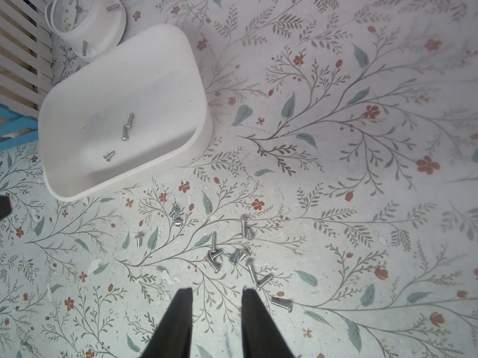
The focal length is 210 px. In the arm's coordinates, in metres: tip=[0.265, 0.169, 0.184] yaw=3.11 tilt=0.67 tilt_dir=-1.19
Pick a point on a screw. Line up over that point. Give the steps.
Screw: at (285, 304)
Spot straight below the gripper: (259, 247)
Offset right in the picture ≈ 0.028 m
Offset up in the picture ≈ -0.057 m
Picture right, in the arm's axes = (cos(yaw), sin(yaw)) = (cos(3.11), sin(3.11)) = (-1.000, 0.032)
Picture up, in the arm's axes = (-sin(yaw), cos(yaw)) = (-0.032, -1.000)
Move = offset right · picture right + offset up · picture up = 0.028 · (-1.000, 0.032) + (-0.057) · (-0.032, -1.000) = (-0.026, 0.058) m
Goal = tip + move = (0.265, 0.169) + (-0.026, 0.058) = (0.239, 0.227) m
Distance to move = √((-0.026)² + 0.058²) = 0.064 m
Lined up to begin with (within 0.02 m)? 0.064 ≥ 0.02, so no
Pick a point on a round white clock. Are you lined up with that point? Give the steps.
Round white clock: at (88, 24)
Spot straight below the gripper: (259, 247)
Offset right in the picture ≈ -0.241 m
Offset up in the picture ≈ 0.304 m
Picture right, in the arm's axes = (cos(yaw), sin(yaw)) = (cos(3.11), sin(3.11)) = (-1.000, 0.032)
Picture up, in the arm's axes = (-sin(yaw), cos(yaw)) = (-0.032, -1.000)
Move = offset right · picture right + offset up · picture up = -0.241 · (-1.000, 0.032) + 0.304 · (-0.032, -1.000) = (0.231, -0.312) m
Goal = tip + move = (0.265, 0.169) + (0.231, -0.312) = (0.496, -0.143) m
Distance to move = √(0.231² + (-0.312)²) = 0.388 m
Lined up (within 0.02 m)? 0.388 ≥ 0.02, so no
